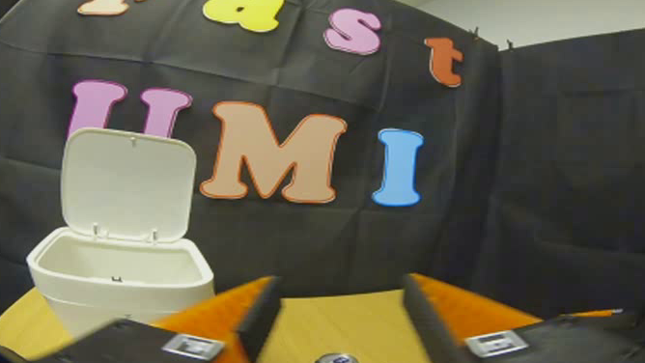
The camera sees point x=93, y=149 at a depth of 32.6 centimeters.
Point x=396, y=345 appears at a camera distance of 58.5 centimeters.
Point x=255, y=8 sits 72.8 centimeters from the camera.
